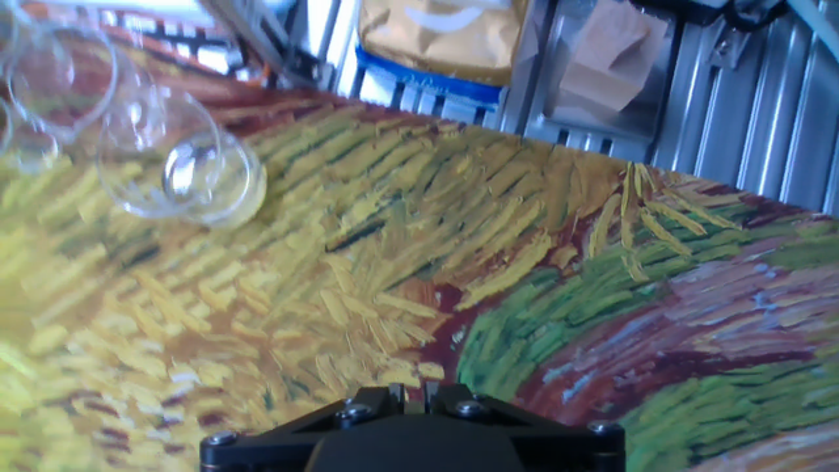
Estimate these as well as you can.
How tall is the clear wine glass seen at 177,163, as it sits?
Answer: Its top is 2.1 centimetres up.
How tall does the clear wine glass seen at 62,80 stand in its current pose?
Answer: It stands 2.3 centimetres high.
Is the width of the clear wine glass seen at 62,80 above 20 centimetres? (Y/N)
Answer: N
